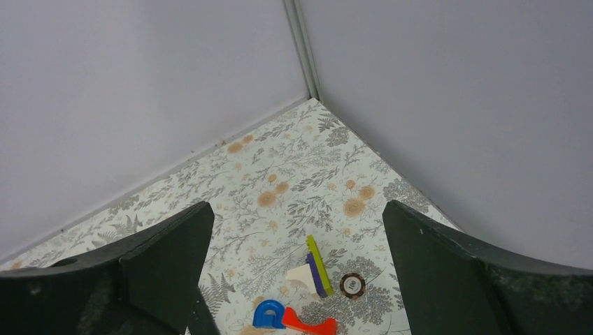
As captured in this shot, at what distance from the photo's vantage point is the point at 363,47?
0.518 m

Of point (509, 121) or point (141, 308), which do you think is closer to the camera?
point (141, 308)

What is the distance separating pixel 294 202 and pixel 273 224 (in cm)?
6.2

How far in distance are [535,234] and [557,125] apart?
0.538ft

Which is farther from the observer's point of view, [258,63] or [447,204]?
[258,63]

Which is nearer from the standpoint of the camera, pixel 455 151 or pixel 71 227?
pixel 455 151

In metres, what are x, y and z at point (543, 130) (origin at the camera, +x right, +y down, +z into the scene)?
(0.245, -0.040, 0.299)

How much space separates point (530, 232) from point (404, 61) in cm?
28.5

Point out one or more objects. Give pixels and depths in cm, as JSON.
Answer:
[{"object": "brown chip", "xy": [352, 285], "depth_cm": 46.7}, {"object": "white wedge", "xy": [302, 274], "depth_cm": 46.9}, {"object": "green-and-purple slab", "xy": [319, 265], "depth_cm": 47.3}]

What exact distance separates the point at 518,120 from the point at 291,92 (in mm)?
591

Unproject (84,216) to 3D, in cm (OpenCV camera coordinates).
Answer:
(-53.3, 11.4, 74.1)

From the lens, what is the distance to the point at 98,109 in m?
0.630

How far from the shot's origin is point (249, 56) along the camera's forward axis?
0.712 metres

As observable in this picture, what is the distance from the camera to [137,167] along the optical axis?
750mm

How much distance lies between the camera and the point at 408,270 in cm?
11.7

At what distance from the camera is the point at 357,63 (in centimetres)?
56.6

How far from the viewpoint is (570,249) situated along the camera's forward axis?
34.3 centimetres

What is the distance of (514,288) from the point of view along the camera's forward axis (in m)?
0.059
